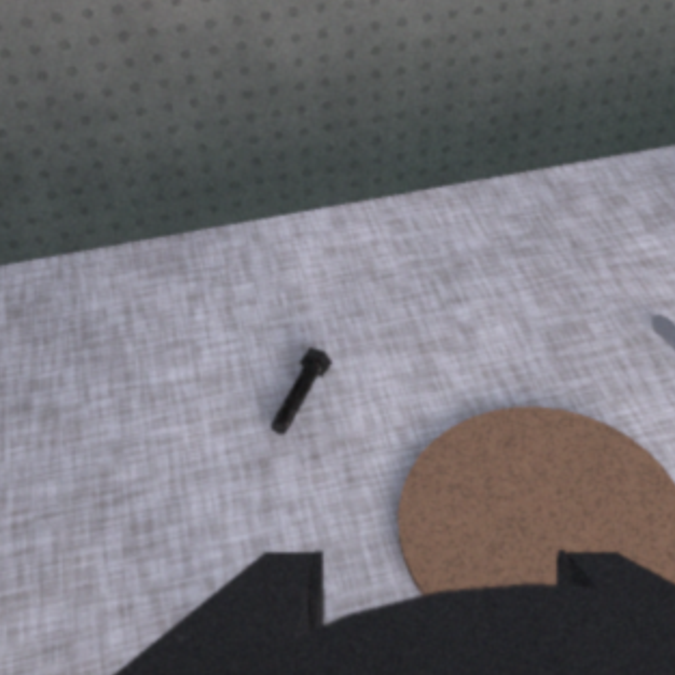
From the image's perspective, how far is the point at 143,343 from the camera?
1.122ft

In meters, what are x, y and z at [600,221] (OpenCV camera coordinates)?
(0.107, -0.047, 0.378)

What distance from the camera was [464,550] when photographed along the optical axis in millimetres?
273

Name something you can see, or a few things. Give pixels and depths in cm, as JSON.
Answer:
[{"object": "bolt", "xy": [300, 389], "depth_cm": 31.5}, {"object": "coaster", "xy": [538, 501], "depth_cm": 28.3}]

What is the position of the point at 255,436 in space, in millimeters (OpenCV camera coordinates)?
(-27, 33, 310)

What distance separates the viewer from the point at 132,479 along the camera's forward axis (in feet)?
0.986

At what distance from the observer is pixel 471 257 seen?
36.6 cm

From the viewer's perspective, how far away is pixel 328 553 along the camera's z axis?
27.9 cm

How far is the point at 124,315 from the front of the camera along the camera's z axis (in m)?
0.352

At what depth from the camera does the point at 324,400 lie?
320mm

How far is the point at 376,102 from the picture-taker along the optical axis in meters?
0.787
